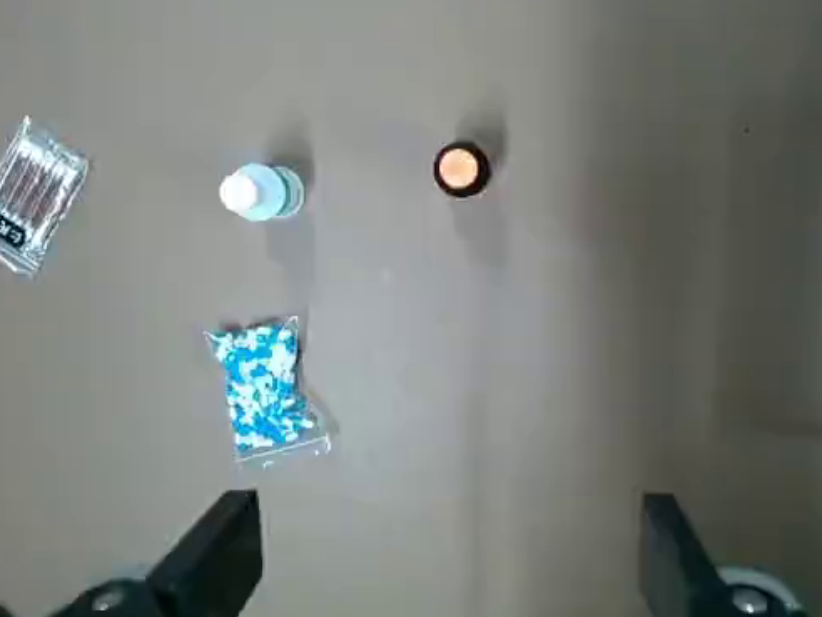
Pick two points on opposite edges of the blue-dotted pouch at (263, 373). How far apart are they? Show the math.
True span ≈ 12.3 cm
Edges: (252, 327), (283, 450)
Span in pixels = √((283 − 252)² + (450 − 327)²) = 127 px
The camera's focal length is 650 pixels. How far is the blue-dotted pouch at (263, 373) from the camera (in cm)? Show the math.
Distance = focal length × true span ÷ span in pixels = 650 × 12.3 ÷ 127 = 63.0 cm
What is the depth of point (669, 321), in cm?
60.2
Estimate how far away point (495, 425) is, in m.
0.62
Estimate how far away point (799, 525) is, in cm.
63.0
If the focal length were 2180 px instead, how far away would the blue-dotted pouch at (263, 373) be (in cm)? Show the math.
Distance = focal length × true span ÷ span in pixels = 2180 × 12.3 ÷ 127 = 211.1 cm
